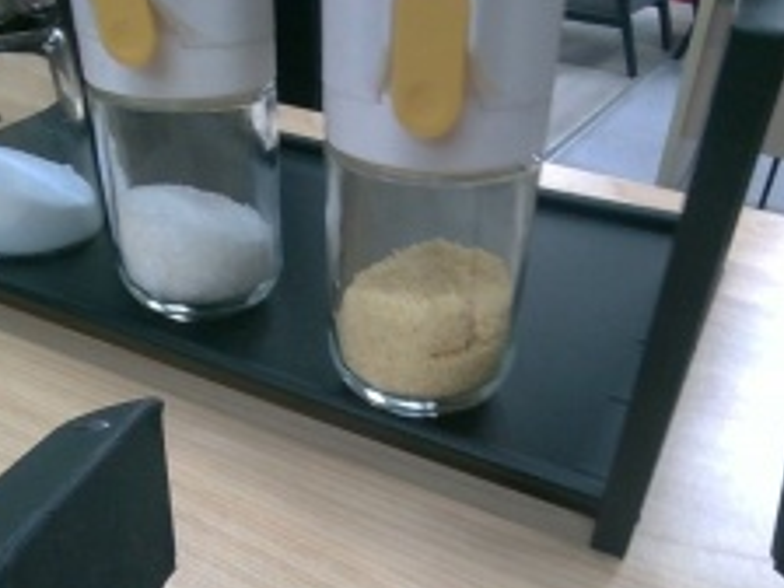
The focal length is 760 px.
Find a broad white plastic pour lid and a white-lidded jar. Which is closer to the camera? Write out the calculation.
Broad white plastic pour lid: pixel (197, 57), depth ≈ 21.7 cm
White-lidded jar: pixel (442, 36), depth ≈ 15.7 cm
Compare the depths: 15.7 < 21.7
Closer: white-lidded jar
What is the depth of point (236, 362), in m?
0.250
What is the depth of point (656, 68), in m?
3.066
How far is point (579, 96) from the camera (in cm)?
271.2
